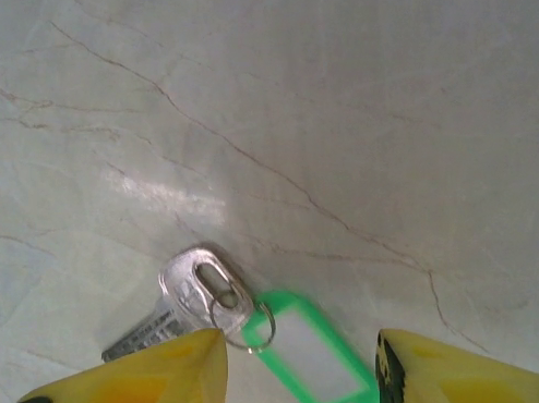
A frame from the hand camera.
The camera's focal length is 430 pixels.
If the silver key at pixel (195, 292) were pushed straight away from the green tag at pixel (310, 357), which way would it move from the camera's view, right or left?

left

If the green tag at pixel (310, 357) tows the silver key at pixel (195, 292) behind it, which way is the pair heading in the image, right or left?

right

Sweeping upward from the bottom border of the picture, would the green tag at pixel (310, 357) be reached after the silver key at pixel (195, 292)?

no

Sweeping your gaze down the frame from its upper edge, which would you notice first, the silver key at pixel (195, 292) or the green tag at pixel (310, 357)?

the silver key

